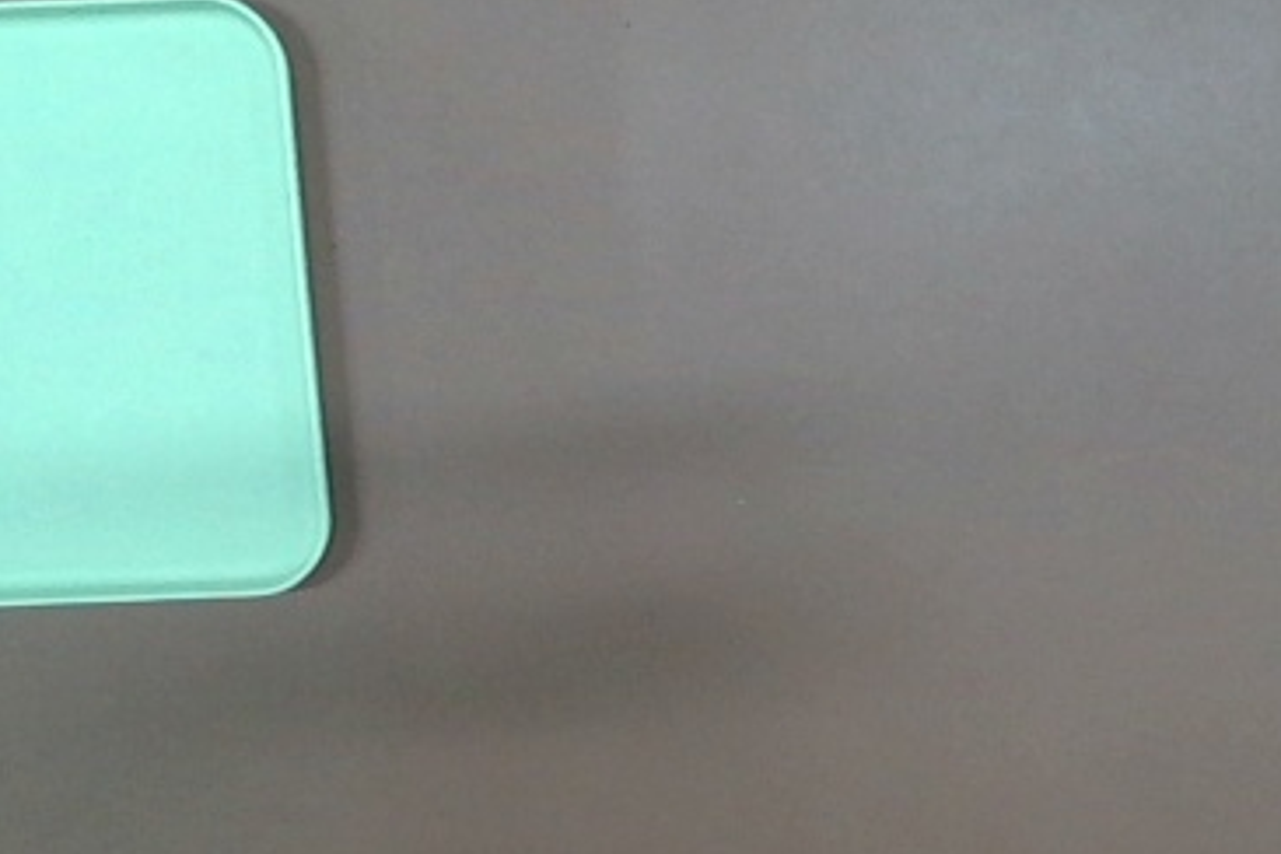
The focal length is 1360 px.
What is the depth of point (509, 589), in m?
0.622
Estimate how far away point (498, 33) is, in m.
0.585
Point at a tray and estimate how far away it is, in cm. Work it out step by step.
Location: (15, 334)
Opposite edges: (1, 5), (24, 603)
Span in pixels = sqrt((24 - 1)^2 + (603 - 5)^2) = 598 px
Physical span ≈ 26.7 cm
Depth = focal length * physical span / span in pixels = 1360 * 26.7 / 598 = 60.7 cm
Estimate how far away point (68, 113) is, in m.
0.587
